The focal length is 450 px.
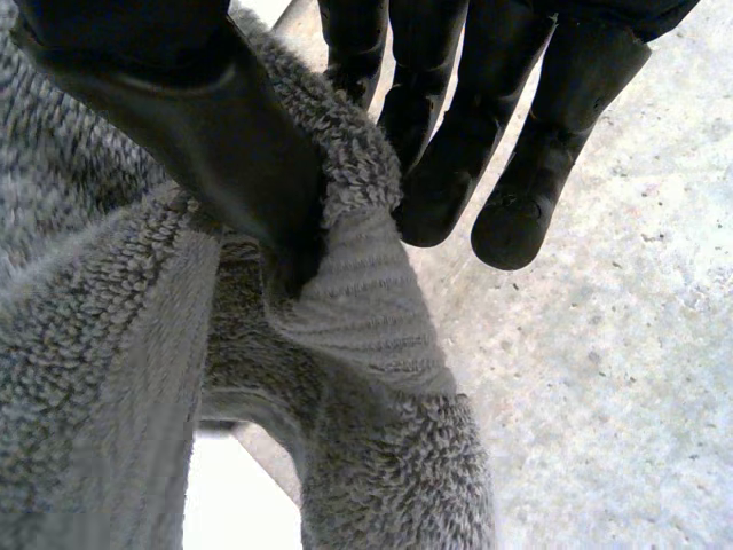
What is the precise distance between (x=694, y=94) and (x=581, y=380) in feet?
1.318

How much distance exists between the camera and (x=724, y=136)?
1.825 ft

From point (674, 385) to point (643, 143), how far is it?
0.308 meters

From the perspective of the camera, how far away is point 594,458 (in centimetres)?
52.2

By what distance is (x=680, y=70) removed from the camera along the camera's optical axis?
1.950ft

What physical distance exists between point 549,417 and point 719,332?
21.2cm

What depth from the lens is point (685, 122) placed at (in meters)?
0.576

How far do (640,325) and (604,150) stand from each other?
23.7 cm

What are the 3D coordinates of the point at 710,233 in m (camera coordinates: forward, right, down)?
(0.534, 0.417, -0.046)

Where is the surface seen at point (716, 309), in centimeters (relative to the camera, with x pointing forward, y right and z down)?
(51.4, 40.7, 4.5)

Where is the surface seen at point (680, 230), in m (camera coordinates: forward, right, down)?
(0.547, 0.390, -0.049)

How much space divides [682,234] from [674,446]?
24.9 centimetres

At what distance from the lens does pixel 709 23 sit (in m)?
0.597

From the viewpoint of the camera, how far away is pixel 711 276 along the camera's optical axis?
0.523 meters

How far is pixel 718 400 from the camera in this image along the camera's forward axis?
493 mm

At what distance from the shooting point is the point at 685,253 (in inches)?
21.23

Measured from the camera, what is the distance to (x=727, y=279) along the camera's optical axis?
1.696ft
